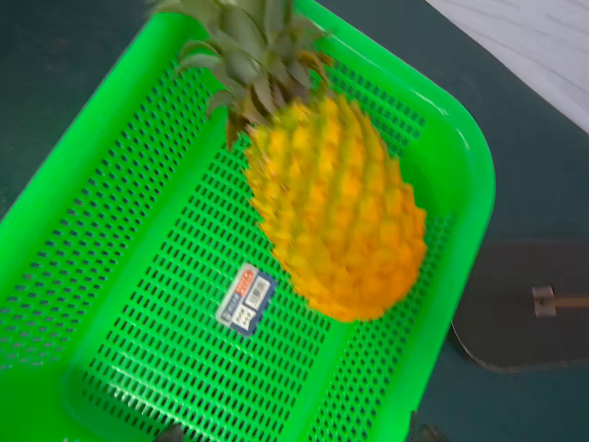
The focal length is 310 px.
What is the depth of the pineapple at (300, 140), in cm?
20.7
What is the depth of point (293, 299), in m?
0.297
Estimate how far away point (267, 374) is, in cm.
28.5
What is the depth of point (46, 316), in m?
0.222
